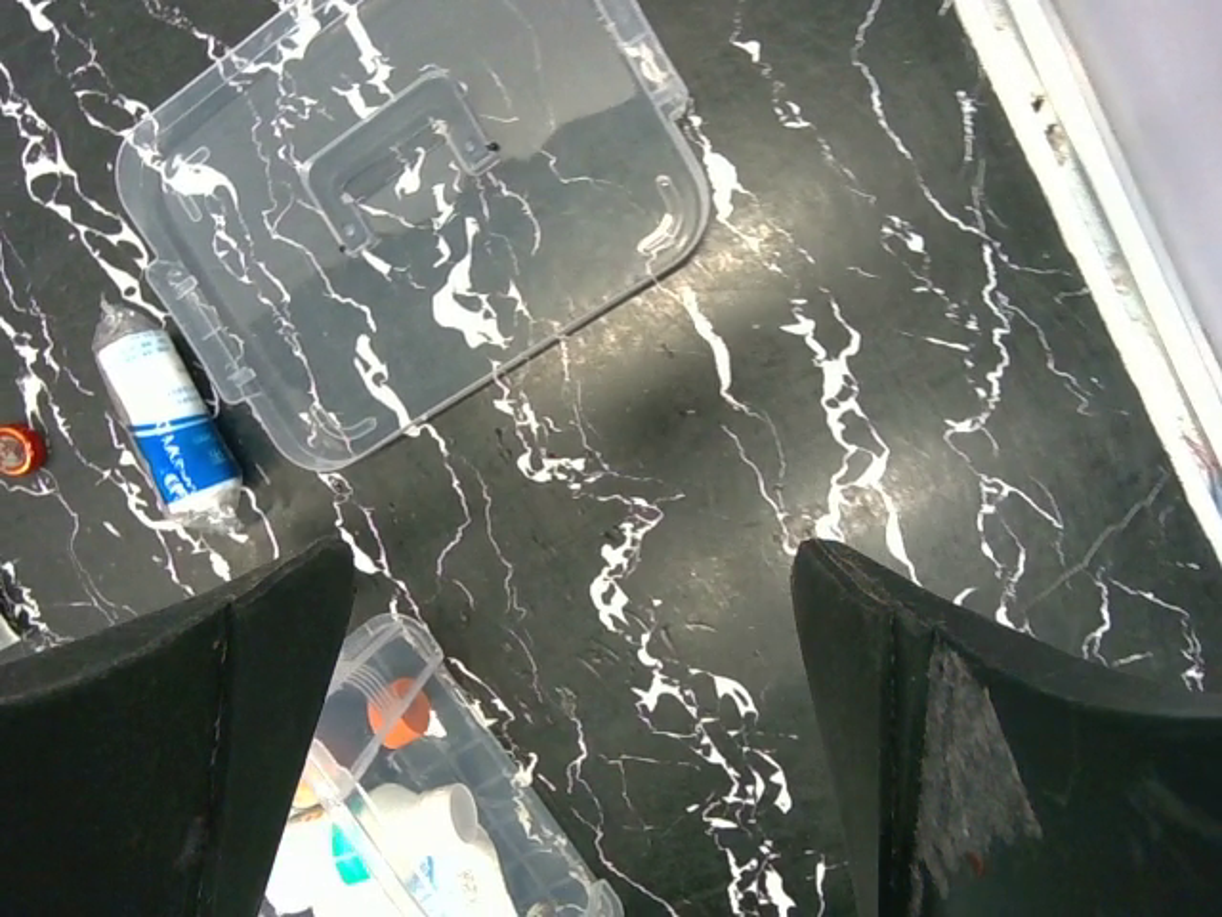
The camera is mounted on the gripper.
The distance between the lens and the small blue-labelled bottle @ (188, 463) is 13 inches.
